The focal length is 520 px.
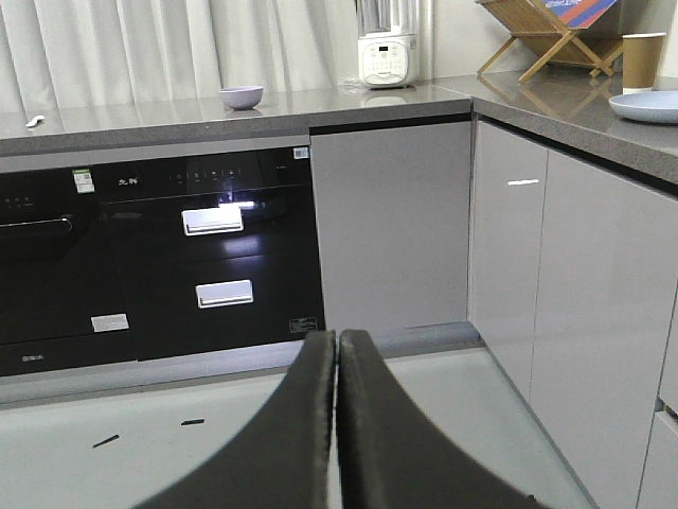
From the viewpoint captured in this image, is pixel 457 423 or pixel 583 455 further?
pixel 457 423

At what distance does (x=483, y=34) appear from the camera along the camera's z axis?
199.1 centimetres

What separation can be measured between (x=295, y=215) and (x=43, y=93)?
1.112 metres

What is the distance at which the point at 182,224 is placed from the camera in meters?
1.496

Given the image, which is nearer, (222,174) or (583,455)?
(583,455)

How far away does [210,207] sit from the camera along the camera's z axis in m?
1.487

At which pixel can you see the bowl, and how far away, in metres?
(243, 97), 1.500 metres

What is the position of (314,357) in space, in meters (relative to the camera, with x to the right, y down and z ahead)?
(-0.005, 0.023, 0.103)

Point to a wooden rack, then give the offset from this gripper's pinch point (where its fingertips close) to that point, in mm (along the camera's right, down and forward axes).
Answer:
(541, 38), offset (654, -672, 1582)

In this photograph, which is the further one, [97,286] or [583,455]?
[97,286]

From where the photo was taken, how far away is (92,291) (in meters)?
1.537

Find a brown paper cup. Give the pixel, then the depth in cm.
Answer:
(642, 62), 107.4 cm

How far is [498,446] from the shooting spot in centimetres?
132.5

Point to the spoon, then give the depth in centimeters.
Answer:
[35,121], 156.1 centimeters

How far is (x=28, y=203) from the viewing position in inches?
56.05

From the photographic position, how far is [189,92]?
197.0cm

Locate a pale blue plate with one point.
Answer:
[646,105]

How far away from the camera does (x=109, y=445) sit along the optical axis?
4.778 feet

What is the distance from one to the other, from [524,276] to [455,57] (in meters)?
1.098

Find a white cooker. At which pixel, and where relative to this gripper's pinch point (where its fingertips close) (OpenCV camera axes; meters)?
[387, 59], offset (0.161, -0.615, 1.609)

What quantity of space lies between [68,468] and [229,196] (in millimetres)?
824

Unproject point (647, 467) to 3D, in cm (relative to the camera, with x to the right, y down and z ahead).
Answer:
(49.0, 36.1, 83.8)

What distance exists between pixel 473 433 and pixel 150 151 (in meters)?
1.123
